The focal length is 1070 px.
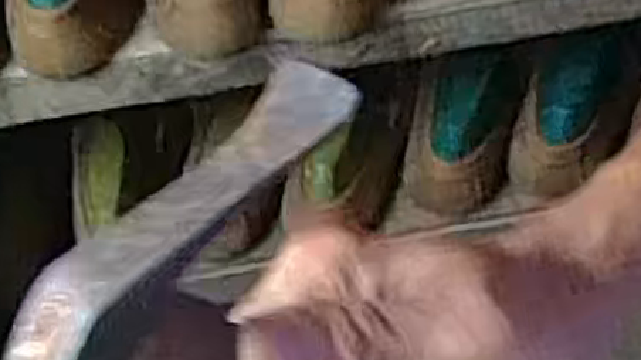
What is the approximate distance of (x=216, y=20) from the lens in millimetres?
693

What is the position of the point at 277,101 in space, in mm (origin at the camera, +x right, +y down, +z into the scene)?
(-11, -19, 263)

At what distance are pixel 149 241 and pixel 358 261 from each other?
7.8 cm

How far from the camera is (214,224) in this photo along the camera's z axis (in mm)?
245

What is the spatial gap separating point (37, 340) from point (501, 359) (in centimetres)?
12.0

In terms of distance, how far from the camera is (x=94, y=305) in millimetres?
234

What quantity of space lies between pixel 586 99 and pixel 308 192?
251 millimetres

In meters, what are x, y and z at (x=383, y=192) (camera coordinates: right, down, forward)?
(0.053, 0.010, 0.943)

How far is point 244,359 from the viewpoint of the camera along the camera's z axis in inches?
10.25

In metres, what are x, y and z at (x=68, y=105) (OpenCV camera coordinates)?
(-0.179, -0.053, 0.746)

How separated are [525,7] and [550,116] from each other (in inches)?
6.41

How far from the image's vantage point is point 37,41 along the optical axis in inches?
27.28

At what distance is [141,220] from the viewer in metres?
0.25

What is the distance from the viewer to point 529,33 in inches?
32.13

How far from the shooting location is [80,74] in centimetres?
72.8

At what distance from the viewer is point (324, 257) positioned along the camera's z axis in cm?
30.3

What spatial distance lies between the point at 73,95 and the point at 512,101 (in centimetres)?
38.8

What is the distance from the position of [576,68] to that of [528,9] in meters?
0.15
